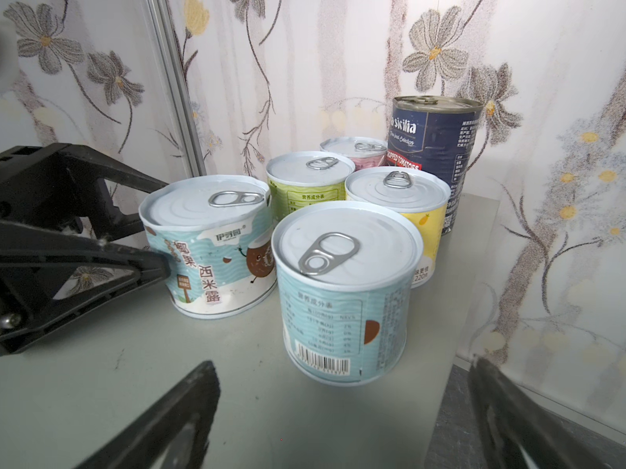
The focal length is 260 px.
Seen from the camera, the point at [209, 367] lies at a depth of 9.8 centimetres.
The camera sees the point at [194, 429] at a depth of 9.1 centimetres.
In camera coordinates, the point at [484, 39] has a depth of 32.5 centimetres.
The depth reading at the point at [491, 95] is 34.5 centimetres.
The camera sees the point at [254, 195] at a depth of 17.8 centimetres.
